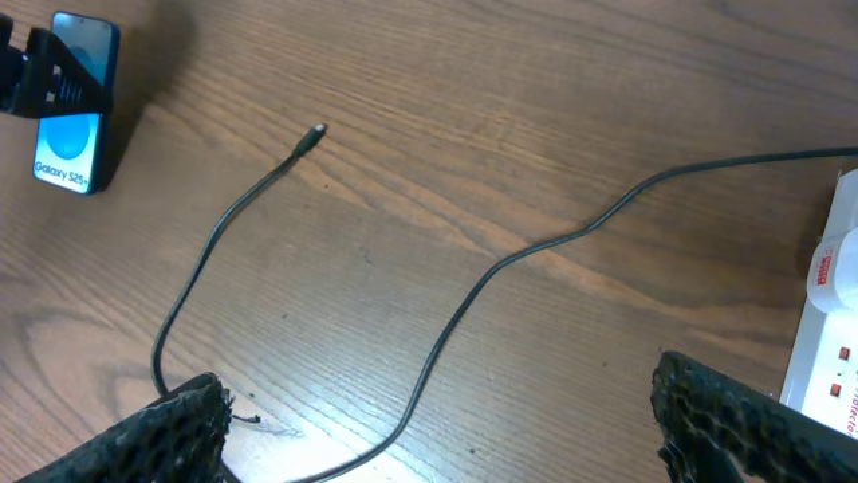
Horizontally, is the gripper on the left of the phone seen at column 70, row 136?
no
Given that the white power strip seen at column 821, row 383 won't move, must the phone seen at column 70, row 136 go left or right to reach it?
right
camera-relative depth of the phone seen at column 70, row 136 versus the white power strip seen at column 821, row 383: farther or closer?
farther
